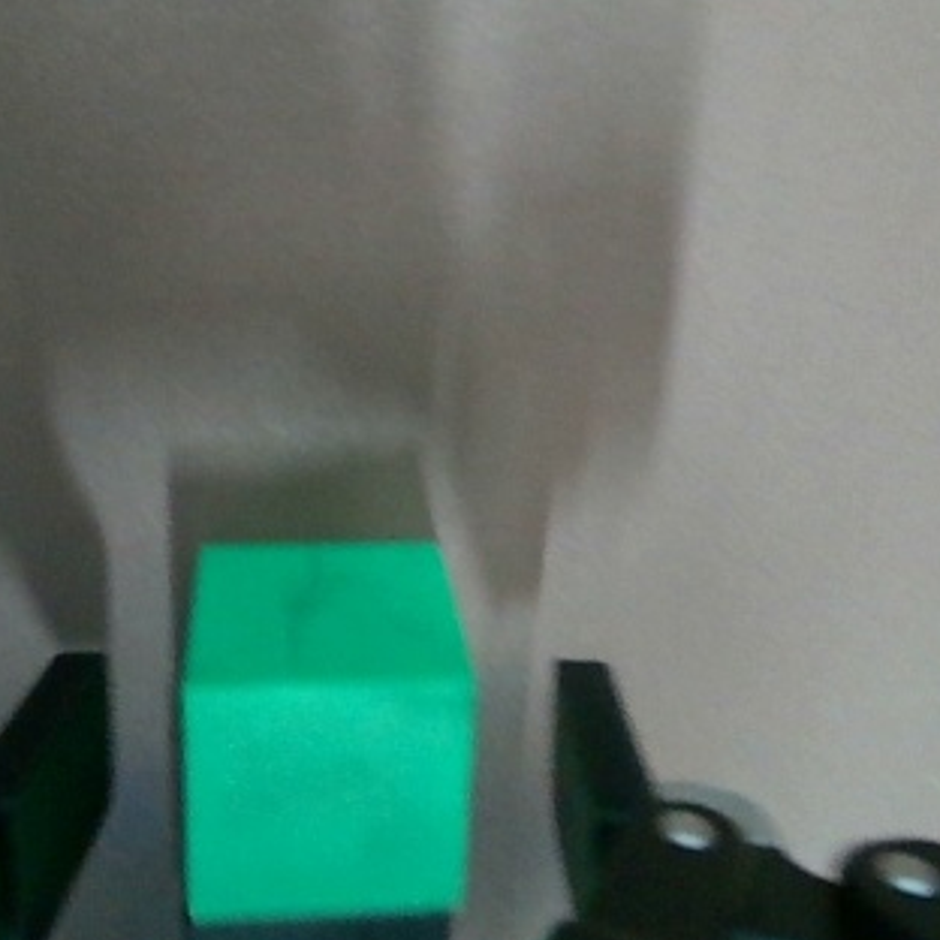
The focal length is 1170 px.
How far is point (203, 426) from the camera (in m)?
0.162
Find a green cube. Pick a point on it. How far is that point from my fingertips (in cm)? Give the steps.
Where the fingertips would meet: at (330, 764), depth: about 16.4 cm
Green cube: at (329, 673), depth: about 13.3 cm
Forward = object depth - fingertip depth = 13.3 - 16.4 = -3.1 cm
Right of the fingertips: about 0.2 cm
Down from the fingertips: about -2.2 cm
Distance = sqrt(forward^2 + right^2 + down^2) = sqrt((-3.1)^2 + 0.2^2 + (-2.2)^2) = 3.8 cm
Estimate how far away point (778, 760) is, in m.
0.189
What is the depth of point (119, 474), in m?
0.164
